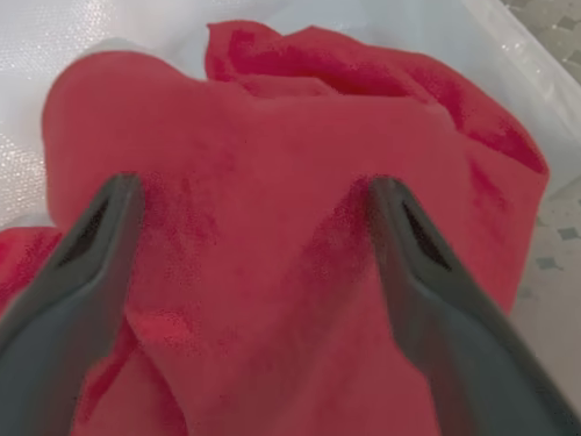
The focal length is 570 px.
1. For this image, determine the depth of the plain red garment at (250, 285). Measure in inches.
4.7
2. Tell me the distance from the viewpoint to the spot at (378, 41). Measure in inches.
8.3
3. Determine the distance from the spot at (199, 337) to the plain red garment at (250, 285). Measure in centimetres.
1.6
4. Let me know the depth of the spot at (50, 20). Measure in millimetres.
191
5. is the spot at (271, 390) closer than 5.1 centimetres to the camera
Nope.
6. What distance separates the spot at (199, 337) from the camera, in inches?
4.7
